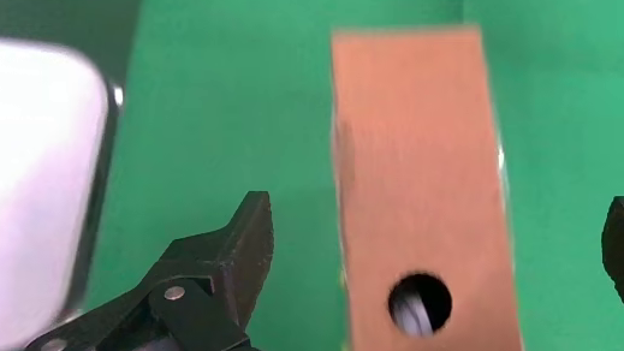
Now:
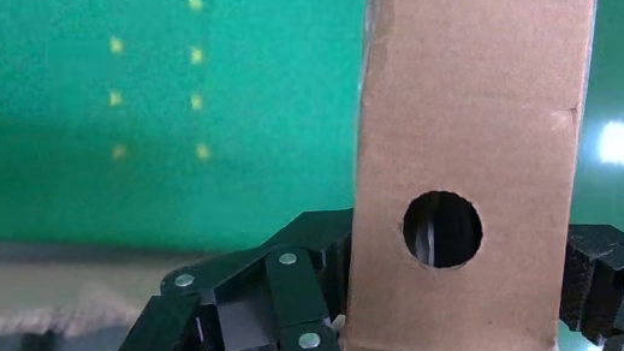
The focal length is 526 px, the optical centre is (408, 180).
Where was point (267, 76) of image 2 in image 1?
[541, 293]
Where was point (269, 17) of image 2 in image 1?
[535, 210]
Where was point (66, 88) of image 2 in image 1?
[293, 342]
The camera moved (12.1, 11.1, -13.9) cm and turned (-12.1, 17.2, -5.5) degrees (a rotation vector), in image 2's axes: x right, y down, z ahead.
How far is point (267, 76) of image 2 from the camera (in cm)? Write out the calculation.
Same point in image 1: (541, 293)
Lens distortion: small
With the camera's turn undone = (541, 293) rotated by (12.1, -17.2, 5.5) degrees = (373, 182)
Disparity in x = 373 - 267 = 106 px
Pixels from centre = 373 - 408 = -35 px
Depth = (focal length · move right - pixels from centre · move ahead) / disparity = (526 · 12.1 - (-35) · (-13.9)) / 106 = (6364.6 - 486.5) / 106 = 5878.1 / 106 = 55.5 cm
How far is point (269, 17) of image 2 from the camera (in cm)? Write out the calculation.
Same point in image 1: (535, 210)
Lens distortion: small
With the camera's turn undone = (535, 210) rotated by (12.1, -17.2, 5.5) degrees = (377, 103)
Disparity in x = 377 - 269 = 108 px
Pixels from centre = 377 - 408 = -31 px
Depth = (focal length · move right - pixels from centre · move ahead) / disparity = (526 · 12.1 - (-31) · (-13.9)) / 108 = (6364.6 - 430.9) / 108 = 5933.7 / 108 = 54.9 cm
